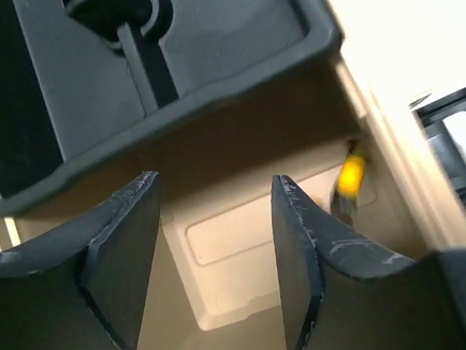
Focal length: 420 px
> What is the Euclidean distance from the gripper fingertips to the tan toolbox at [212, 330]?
256 millimetres
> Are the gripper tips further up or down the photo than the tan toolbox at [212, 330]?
up
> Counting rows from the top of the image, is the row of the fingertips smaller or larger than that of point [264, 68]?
larger
